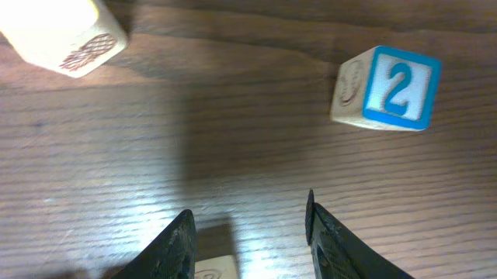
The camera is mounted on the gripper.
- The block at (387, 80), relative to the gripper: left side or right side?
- right
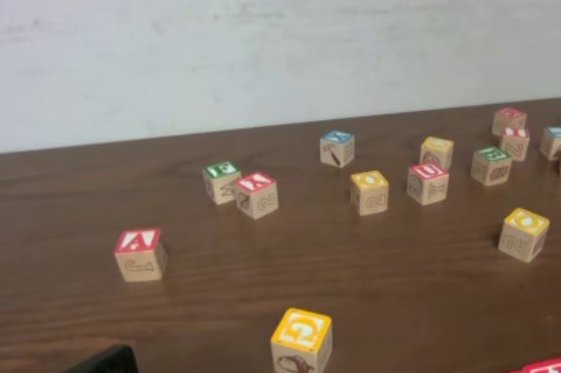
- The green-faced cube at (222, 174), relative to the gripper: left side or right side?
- left
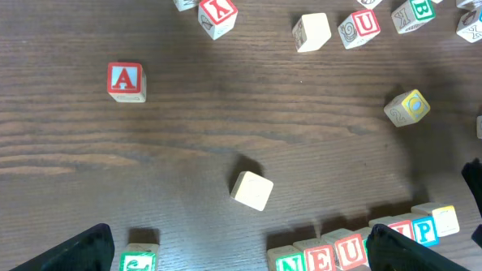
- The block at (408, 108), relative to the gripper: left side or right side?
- right
